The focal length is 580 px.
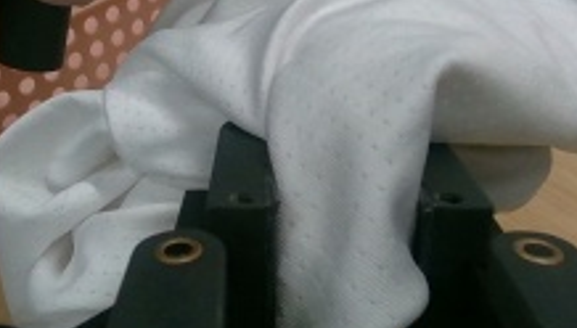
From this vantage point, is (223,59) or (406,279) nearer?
(406,279)

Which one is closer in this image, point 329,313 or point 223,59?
point 329,313

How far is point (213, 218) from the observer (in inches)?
3.09

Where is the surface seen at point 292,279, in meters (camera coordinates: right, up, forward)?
(0.001, -0.017, 0.085)

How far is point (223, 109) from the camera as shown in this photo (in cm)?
10.3

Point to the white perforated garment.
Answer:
[400,59]

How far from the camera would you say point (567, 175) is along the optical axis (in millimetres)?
310

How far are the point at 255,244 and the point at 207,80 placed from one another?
3.8 centimetres

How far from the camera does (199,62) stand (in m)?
0.11

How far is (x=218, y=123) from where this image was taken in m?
0.11

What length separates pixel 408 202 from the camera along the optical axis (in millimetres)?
82

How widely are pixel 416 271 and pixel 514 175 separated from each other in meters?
0.06

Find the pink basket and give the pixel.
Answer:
(112,35)

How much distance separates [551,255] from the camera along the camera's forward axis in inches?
2.98

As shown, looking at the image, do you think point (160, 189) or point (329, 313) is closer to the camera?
point (329, 313)

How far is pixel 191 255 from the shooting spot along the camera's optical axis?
74 mm

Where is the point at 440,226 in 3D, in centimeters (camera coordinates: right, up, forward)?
(2.0, -0.8, 7.9)

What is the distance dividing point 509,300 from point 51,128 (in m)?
0.10

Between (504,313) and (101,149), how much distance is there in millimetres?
93
